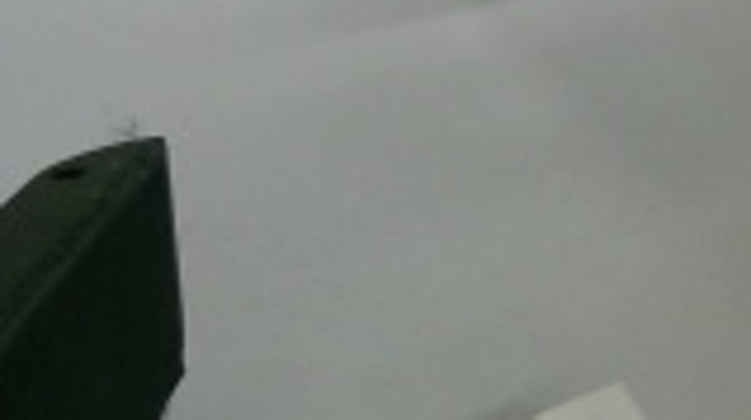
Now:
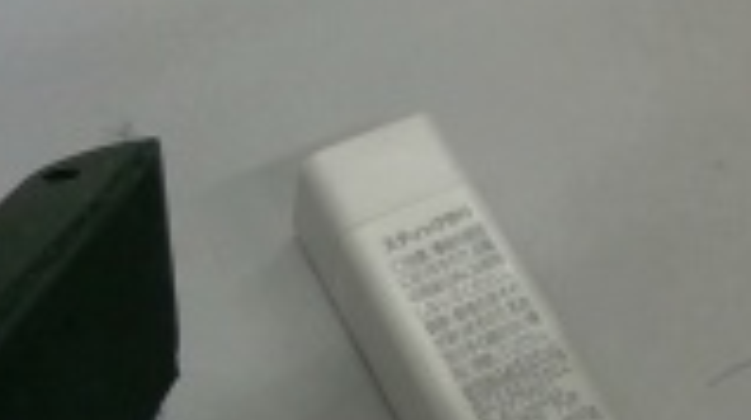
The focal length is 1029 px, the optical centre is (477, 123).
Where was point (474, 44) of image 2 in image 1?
[629, 319]
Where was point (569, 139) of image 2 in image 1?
[714, 405]
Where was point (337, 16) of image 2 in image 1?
[516, 290]
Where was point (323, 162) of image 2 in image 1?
out of view
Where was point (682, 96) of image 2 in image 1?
out of view
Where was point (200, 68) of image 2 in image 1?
[410, 332]
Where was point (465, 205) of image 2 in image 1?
out of view
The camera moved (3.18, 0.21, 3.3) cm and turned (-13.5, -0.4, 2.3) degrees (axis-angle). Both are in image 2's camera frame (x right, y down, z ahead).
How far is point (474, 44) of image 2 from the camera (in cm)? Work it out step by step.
Same point in image 1: (629, 319)
Lens distortion: small
Without the rotation = (629, 319) rotated by (13.5, 0.4, -2.3) degrees = (637, 68)
Shift in x = 637 - 474 = 163 px
Pixels from centre = 637 - 477 = 160 px
Depth = (focal length · move right - pixels from centre · move ahead) / shift = (1029 · 3.18 - 160 · 3.3) / 163 = (3272.22 - 528) / 163 = 2744.22 / 163 = 16.8 cm
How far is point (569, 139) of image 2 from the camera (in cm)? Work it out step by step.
Same point in image 1: (714, 405)
Lens distortion: small
Without the rotation = (714, 405) rotated by (13.5, 0.4, -2.3) degrees = (719, 147)
Shift in x = 719 - 569 = 150 px
Pixels from centre = 719 - 477 = 242 px
Depth = (focal length · move right - pixels from centre · move ahead) / shift = (1029 · 3.18 - 242 · 3.3) / 150 = (3272.22 - 798.6) / 150 = 2473.62 / 150 = 16.5 cm
